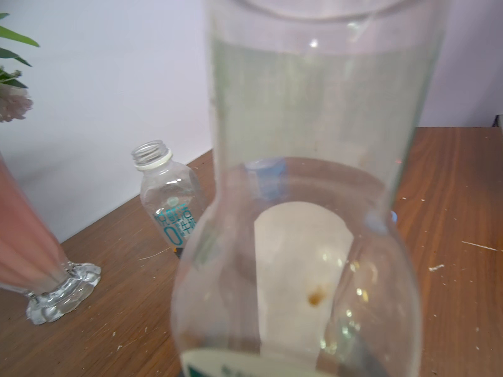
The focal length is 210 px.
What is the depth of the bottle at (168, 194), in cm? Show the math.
Real size ~ 6.7 cm
Edges: (146, 210), (196, 177)
Size in the image = sqrt((196 - 146)**2 + (210 - 177)**2) = 60 px
Distance = focal length * real size / size in the image = 210 * 6.7 / 60 = 23.4 cm
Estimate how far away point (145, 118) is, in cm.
53.8
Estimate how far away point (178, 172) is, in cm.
24.5
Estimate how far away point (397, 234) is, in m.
0.281
